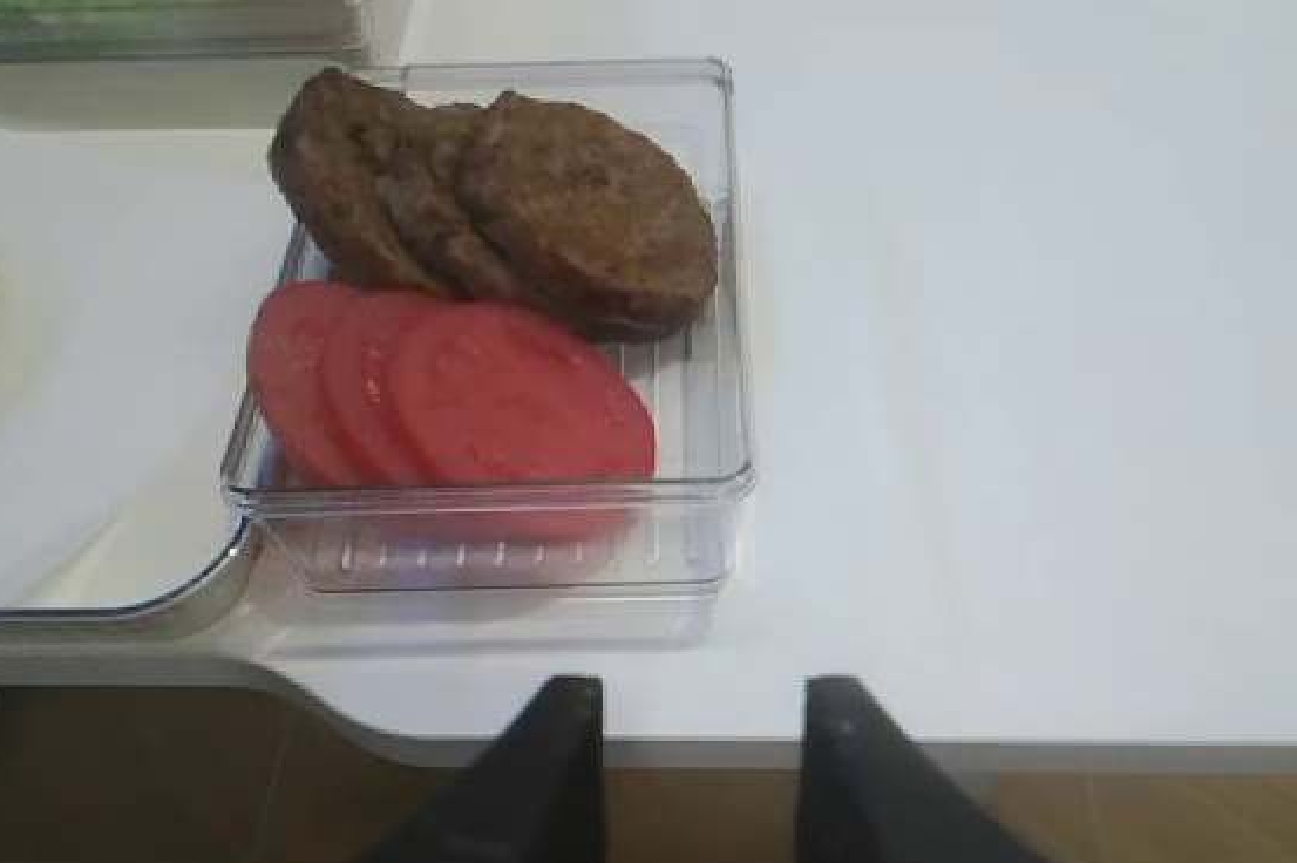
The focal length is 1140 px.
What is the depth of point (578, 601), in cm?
32.2
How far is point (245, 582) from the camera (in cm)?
31.8
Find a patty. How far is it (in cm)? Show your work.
Pixel: (587, 207)
Endpoints: (485, 113), (697, 313)
Size in pixels = sqrt((697 - 485)**2 + (313 - 113)**2) = 291 px
Actual size ~ 9.1 cm
Distance from the camera = focal length * actual size / size in pixels = 1140 * 9.1 / 291 = 35.6 cm
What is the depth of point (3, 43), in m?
0.44
